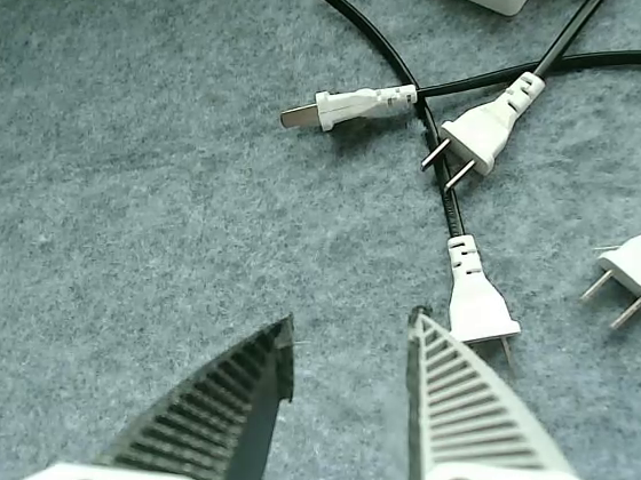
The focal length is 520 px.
Between the spot at [243, 105] and the spot at [302, 364], the greater distance from the camera belongs to the spot at [243, 105].
The plug at [481, 308] sits 17.7 centimetres from the camera.
The camera's distance to the spot at [246, 85] comes out to 23.1 centimetres.
The spot at [13, 415] is at a depth of 22.4 centimetres.
In camera coordinates, the spot at [530, 370] has a depth of 17.8 centimetres.
The estimated depth of the spot at [62, 186] from the camera is 24.4 centimetres.
